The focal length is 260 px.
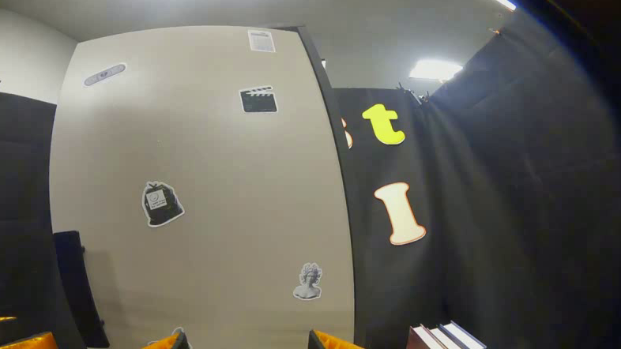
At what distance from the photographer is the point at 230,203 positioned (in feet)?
0.87

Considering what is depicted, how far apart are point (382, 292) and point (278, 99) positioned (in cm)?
85.1

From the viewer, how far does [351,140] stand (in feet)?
4.01

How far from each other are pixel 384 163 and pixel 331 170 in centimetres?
88.4

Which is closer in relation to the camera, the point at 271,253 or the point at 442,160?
the point at 271,253

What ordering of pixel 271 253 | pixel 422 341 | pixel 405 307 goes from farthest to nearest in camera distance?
pixel 405 307 > pixel 422 341 > pixel 271 253

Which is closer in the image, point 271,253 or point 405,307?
point 271,253

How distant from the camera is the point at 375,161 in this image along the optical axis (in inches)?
45.58

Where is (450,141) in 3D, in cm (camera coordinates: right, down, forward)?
(69.8, -21.5, 109.8)

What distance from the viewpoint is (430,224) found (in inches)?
39.41

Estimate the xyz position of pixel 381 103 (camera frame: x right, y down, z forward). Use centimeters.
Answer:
(42.7, -47.9, 138.7)

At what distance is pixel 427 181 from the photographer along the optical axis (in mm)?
1114

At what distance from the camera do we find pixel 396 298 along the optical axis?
83.1 cm

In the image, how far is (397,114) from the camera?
1342 mm

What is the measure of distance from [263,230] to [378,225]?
2.605 ft

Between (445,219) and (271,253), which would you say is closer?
(271,253)

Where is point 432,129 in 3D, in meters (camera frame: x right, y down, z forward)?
(0.664, -0.301, 1.228)

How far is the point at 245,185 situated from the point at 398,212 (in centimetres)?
88.0

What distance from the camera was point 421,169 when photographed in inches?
45.19

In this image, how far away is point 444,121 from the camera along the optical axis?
3.777ft

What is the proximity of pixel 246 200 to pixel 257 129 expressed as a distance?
0.328 ft

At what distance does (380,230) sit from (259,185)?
2.611ft

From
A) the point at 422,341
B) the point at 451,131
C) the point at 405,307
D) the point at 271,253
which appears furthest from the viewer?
the point at 451,131
